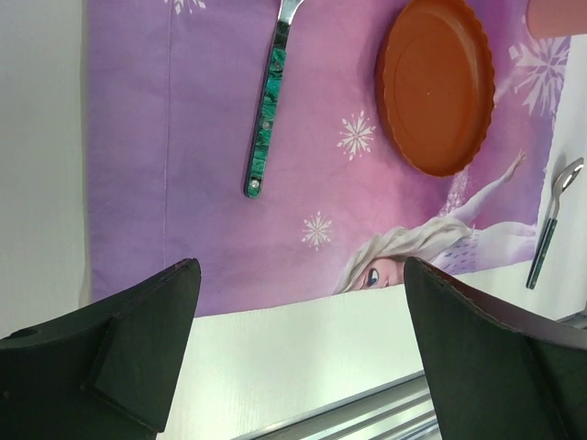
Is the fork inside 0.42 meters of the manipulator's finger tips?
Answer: Yes
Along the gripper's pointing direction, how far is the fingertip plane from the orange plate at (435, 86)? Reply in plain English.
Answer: Approximately 0.260 meters.
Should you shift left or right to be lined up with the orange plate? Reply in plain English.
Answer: The answer is right.
